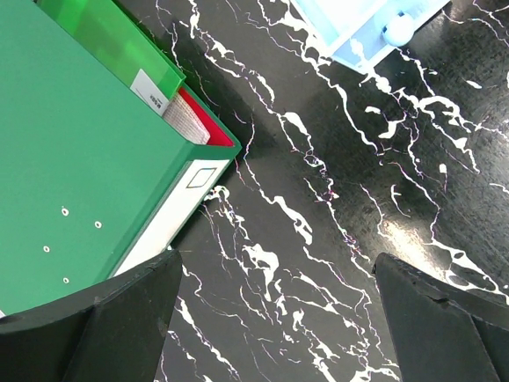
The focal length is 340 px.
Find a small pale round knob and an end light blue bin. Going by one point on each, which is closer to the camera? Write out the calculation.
Small pale round knob: at (399, 30), depth ≈ 20.5 cm
End light blue bin: at (366, 19), depth ≈ 18.4 cm
Compare the depths: 18.4 < 20.5
Closer: end light blue bin
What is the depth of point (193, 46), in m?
0.32
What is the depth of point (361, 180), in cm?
27.6
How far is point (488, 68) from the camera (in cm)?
22.7
